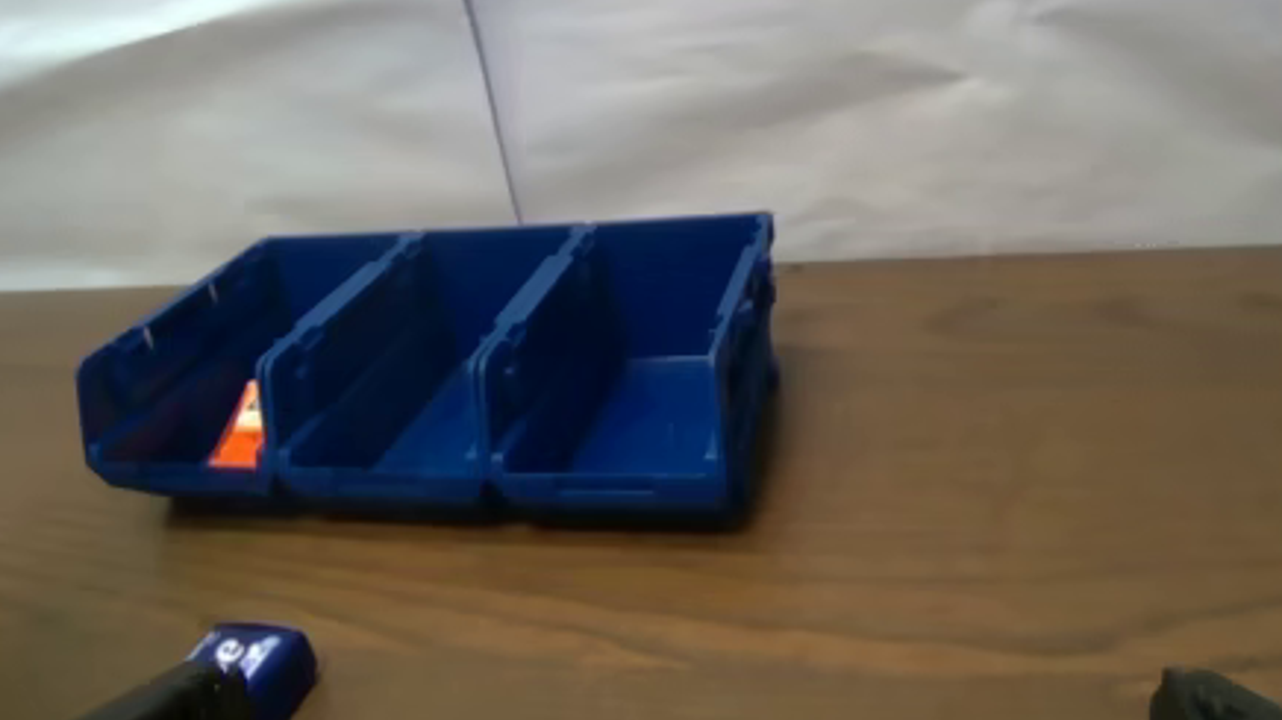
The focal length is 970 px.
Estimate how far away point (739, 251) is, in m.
0.48
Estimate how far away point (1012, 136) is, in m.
0.54
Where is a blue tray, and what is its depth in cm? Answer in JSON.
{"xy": [521, 368], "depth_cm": 40.2}
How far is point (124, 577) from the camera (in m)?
0.42
